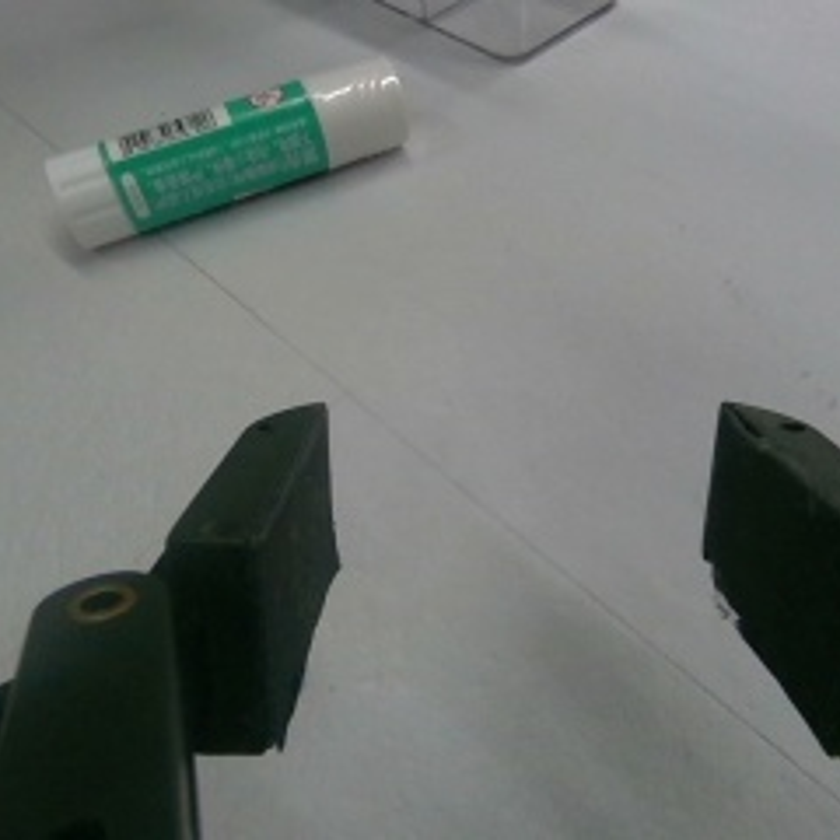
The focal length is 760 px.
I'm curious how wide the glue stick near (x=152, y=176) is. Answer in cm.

2.3 centimetres

